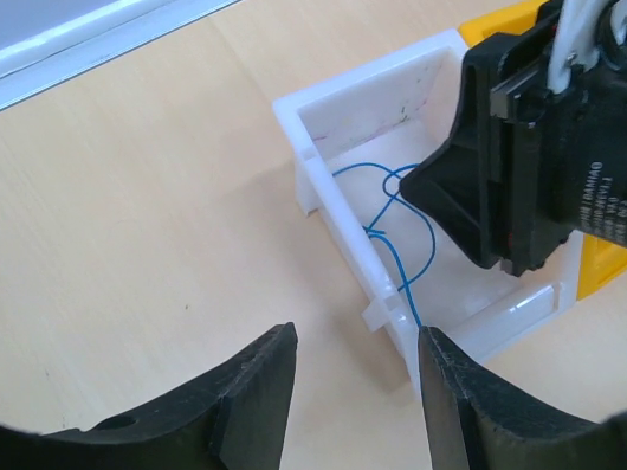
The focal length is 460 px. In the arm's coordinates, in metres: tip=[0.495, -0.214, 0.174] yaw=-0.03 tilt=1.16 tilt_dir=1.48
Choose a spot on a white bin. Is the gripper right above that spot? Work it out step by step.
White bin: at (347, 94)
Going straight down, the gripper lands at: (335, 370)
Gap right in the image ≈ 0.000 m
Gap up in the image ≈ 0.140 m
Image right, in the arm's axes = (cos(yaw), sin(yaw)) = (cos(-0.03), sin(-0.03)) = (1.000, -0.030)
Image up, in the arm's axes = (-sin(yaw), cos(yaw)) = (0.030, 1.000)
Move = gap right × image right + gap up × image up = 0.000 × (1.000, -0.030) + 0.140 × (0.030, 1.000) = (0.004, 0.140) m
Goal = tip + move = (0.495, -0.214) + (0.004, 0.140) = (0.499, -0.074) m
Length of the move = √(0.004² + 0.140²) = 0.140 m
Lined up (within 0.02 m)? 0.140 ≥ 0.02, so no
